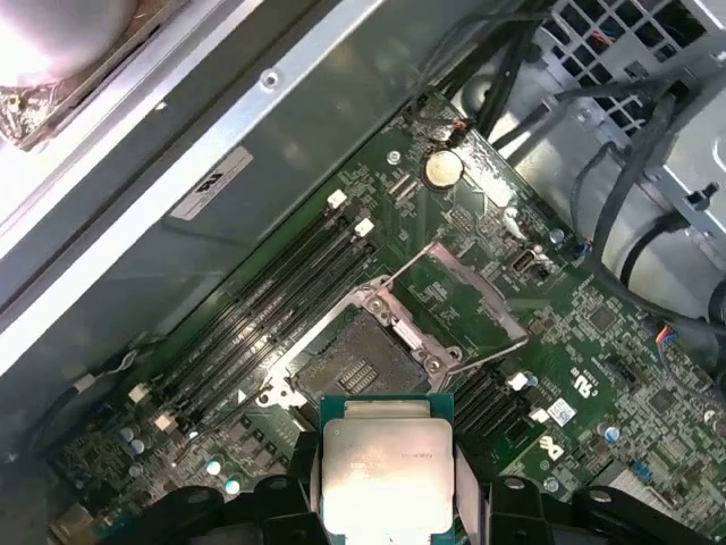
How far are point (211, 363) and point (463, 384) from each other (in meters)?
0.14

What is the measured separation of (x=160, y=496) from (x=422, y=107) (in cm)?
26.7

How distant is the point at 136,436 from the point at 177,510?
18.1cm

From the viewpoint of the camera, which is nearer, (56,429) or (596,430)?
(56,429)

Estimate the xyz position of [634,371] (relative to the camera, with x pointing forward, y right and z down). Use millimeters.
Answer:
(252, 155, 53)

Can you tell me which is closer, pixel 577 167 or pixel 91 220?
pixel 91 220

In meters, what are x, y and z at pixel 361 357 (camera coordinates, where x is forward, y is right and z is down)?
(0.252, 0.000, 0.044)

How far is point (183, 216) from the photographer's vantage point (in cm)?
14.4

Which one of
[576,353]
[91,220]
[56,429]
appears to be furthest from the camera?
[576,353]

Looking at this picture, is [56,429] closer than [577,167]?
Yes

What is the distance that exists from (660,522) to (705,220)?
130 millimetres

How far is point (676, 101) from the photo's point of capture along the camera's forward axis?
0.19 m

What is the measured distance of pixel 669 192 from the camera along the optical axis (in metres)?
0.18

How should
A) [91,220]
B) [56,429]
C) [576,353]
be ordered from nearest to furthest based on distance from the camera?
[91,220] < [56,429] < [576,353]

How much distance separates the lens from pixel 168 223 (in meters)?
0.14

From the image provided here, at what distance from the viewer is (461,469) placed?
5.49 inches

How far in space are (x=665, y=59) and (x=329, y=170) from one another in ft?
0.55

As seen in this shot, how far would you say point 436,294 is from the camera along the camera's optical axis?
10.00 inches

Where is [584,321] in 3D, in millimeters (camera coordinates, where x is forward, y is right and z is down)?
(254, 127, 24)

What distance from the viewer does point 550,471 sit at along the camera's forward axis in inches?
10.08

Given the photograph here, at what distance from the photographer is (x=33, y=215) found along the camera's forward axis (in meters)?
0.27

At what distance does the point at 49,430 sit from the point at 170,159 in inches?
7.16

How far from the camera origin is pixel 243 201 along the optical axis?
17.9cm
